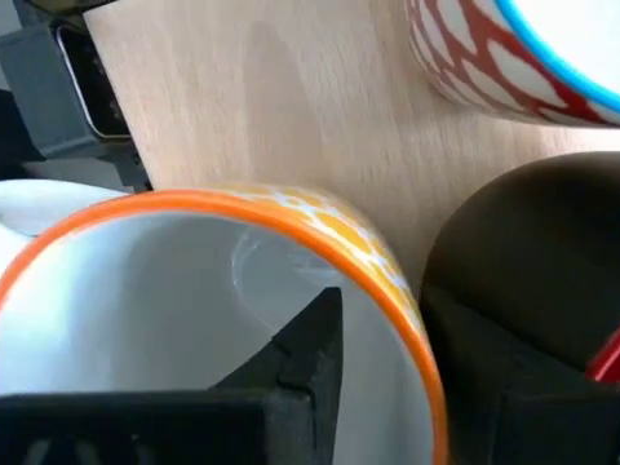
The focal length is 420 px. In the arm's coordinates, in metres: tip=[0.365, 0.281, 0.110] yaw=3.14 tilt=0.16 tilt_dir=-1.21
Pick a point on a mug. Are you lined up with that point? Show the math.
Mug: pixel (565, 62)
Going straight down, the gripper lands at: (380, 243)
Offset right in the image: about 0.024 m
Offset up in the image: about 0.053 m
Image right, in the arm's axes = (cos(yaw), sin(yaw)) = (cos(3.14), sin(3.14)) = (-1.000, 0.002)
Image up, in the arm's axes = (-sin(yaw), cos(yaw)) = (-0.002, -1.000)
Move = offset right * image right + offset up * image up = 0.024 * (-1.000, 0.002) + 0.053 * (-0.002, -1.000) = (-0.024, -0.053) m
New position = tip + move = (0.365, 0.281) + (-0.024, -0.053) = (0.341, 0.228) m
Length of the move = sqrt((-0.024)^2 + (-0.053)^2) = 0.058 m
Lined up (within 0.02 m)? 0.058 >= 0.02, so no
